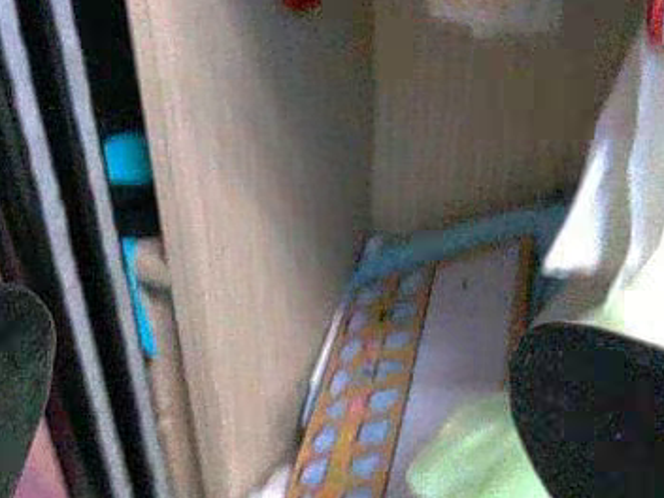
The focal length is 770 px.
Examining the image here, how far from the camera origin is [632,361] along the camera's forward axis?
0.08 m

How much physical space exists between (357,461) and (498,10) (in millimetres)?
389

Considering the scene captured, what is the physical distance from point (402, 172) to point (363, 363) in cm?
23.0

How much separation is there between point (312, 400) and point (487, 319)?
0.20 m

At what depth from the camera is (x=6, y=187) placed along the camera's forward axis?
0.40 m

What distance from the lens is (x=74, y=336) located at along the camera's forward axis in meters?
0.44

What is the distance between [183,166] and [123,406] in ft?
0.56

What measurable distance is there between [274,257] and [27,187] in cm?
30.7

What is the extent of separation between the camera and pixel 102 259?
17.51 inches

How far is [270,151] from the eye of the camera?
633 mm

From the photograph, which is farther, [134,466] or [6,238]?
[134,466]

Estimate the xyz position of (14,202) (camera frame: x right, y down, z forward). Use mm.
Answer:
(-173, -26, 404)

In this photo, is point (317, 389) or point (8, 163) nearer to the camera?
point (8, 163)

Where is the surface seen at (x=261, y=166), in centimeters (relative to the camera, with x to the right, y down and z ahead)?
(-5.8, -6.6, 62.4)

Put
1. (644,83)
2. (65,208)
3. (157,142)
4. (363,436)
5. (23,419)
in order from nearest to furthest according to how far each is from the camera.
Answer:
(23,419) < (644,83) < (65,208) < (157,142) < (363,436)

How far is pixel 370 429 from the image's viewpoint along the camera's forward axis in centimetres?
70.6

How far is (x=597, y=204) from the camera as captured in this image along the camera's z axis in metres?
0.39

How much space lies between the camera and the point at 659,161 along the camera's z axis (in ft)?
1.20

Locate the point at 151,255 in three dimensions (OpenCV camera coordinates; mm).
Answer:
(-140, 5, 586)

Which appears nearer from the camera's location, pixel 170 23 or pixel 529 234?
pixel 170 23

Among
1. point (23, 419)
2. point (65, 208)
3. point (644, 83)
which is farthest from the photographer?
point (65, 208)

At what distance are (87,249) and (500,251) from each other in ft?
1.55

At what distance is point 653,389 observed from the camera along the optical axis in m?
0.08
